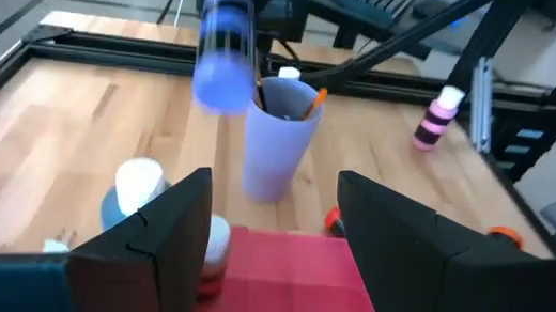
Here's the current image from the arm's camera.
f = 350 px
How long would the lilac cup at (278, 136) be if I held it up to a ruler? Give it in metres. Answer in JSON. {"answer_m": 0.142}
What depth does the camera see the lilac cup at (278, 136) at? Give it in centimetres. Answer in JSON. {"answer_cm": 33.5}
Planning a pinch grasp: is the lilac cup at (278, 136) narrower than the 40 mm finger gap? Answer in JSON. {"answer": false}
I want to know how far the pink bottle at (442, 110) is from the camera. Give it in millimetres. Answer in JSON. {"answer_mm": 477}
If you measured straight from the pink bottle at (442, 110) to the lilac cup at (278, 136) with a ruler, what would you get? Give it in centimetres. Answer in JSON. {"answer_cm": 28.1}
